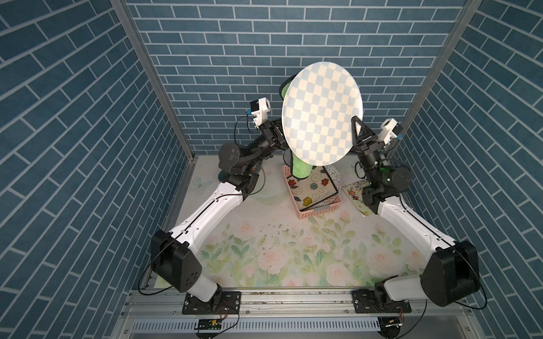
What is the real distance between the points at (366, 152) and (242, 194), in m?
0.345
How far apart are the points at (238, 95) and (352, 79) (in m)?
0.597
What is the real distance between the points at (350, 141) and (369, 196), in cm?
16.7
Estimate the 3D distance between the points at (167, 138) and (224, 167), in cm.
71.2
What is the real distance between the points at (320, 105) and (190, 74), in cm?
67.4
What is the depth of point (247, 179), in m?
0.550
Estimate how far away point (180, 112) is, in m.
1.052
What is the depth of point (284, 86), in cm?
48.1
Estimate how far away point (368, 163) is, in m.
0.586
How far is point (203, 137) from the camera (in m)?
1.179
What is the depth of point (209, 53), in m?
0.837
